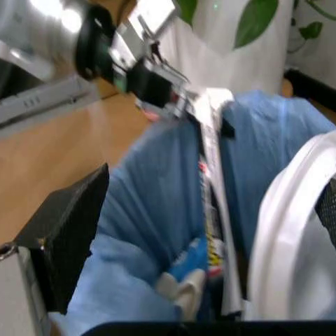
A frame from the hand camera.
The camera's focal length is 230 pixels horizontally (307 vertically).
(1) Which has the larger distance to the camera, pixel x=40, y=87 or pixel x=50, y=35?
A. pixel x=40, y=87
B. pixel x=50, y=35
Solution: A
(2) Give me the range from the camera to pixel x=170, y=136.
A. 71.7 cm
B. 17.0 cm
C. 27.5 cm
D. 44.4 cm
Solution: C
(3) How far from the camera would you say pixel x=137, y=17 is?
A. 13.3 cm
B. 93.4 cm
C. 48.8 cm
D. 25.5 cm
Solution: D
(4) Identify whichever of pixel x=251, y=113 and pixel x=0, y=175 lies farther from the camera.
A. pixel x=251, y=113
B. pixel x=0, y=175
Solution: B
